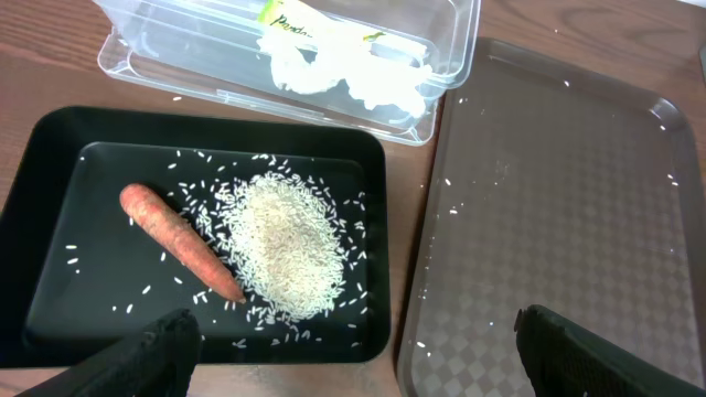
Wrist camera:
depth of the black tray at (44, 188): 272 mm
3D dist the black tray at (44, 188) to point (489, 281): 371 mm
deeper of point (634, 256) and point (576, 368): point (634, 256)
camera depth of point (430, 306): 304 mm
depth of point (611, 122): 417 mm
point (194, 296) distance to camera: 276 mm
